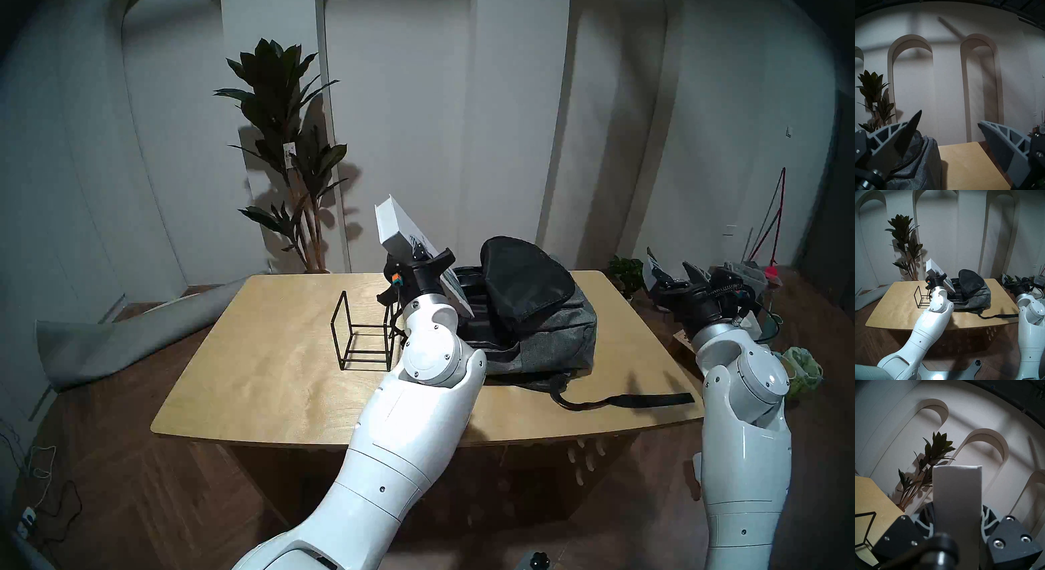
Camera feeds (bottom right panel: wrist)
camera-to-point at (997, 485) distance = 141 centimeters
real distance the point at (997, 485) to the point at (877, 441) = 240 centimeters
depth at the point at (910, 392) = 179 centimeters
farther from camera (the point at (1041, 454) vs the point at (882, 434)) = The point at (882, 434)
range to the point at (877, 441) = 173 centimeters
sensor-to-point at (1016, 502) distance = 152 centimeters
